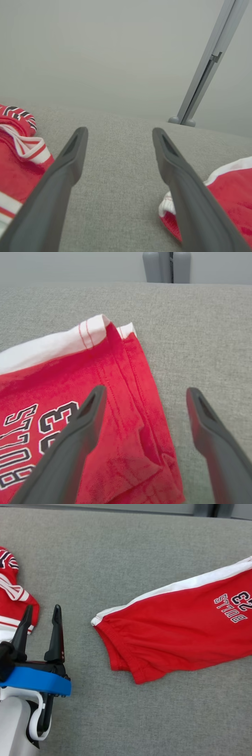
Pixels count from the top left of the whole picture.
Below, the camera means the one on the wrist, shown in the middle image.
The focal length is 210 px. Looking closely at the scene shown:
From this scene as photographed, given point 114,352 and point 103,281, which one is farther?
point 103,281

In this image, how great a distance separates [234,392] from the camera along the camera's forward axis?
14.1cm

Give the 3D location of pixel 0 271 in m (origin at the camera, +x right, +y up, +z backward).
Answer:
(-0.385, 0.329, -0.662)

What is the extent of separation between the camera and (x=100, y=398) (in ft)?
0.31

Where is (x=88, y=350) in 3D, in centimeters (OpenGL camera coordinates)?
(-2.8, 2.1, -16.1)

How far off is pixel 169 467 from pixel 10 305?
0.867 feet

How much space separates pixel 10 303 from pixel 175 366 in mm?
227

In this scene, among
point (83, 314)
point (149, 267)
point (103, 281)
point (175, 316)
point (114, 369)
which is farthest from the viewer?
point (103, 281)

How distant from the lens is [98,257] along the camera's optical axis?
511 mm

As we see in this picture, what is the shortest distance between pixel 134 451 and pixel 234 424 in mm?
70

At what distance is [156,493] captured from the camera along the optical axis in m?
0.12

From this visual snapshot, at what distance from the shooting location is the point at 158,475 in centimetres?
12.2

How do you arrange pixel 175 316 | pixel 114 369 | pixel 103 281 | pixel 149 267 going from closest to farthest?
1. pixel 114 369
2. pixel 175 316
3. pixel 149 267
4. pixel 103 281

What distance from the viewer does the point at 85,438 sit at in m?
0.08

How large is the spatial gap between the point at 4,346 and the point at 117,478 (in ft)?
0.59

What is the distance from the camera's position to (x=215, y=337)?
0.555ft

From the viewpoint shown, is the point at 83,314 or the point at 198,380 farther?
the point at 83,314

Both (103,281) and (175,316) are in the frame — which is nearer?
(175,316)

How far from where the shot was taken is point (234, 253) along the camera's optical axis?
1.311 ft

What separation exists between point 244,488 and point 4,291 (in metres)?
0.34

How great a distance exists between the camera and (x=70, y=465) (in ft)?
0.22

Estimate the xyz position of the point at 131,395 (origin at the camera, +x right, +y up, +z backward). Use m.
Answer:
(0.005, -0.013, -0.152)

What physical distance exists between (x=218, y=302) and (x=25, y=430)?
20.3cm
